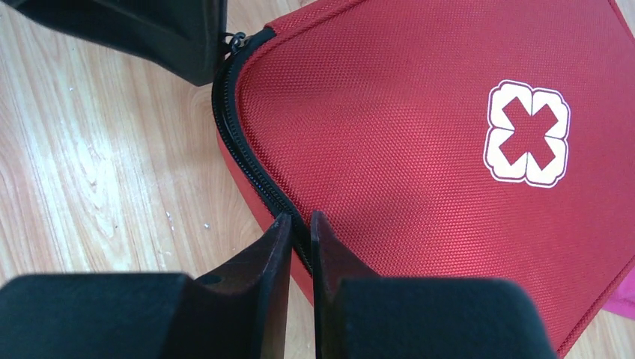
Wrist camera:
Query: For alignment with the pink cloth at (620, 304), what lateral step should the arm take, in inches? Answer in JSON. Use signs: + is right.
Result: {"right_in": 12.0}
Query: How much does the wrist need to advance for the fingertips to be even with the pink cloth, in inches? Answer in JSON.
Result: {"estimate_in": 1.1}
